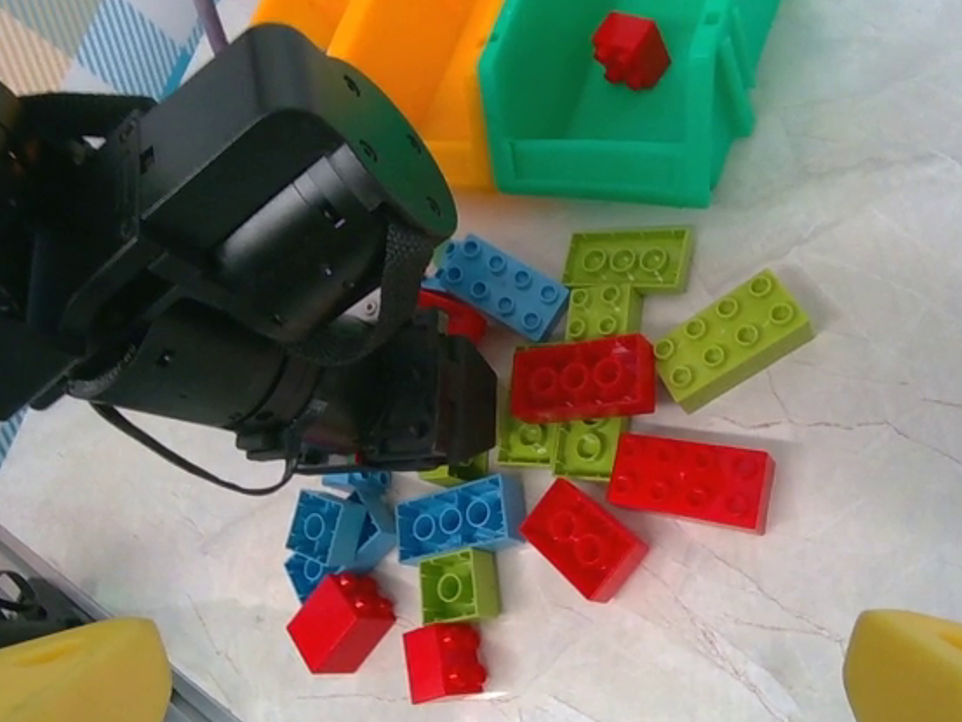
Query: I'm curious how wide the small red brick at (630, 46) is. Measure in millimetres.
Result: Approximately 39 mm
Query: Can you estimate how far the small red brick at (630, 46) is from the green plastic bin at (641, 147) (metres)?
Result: Approximately 0.076 m
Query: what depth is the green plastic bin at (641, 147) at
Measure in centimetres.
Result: Approximately 31.8 cm
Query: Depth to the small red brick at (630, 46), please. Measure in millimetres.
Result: Approximately 355 mm
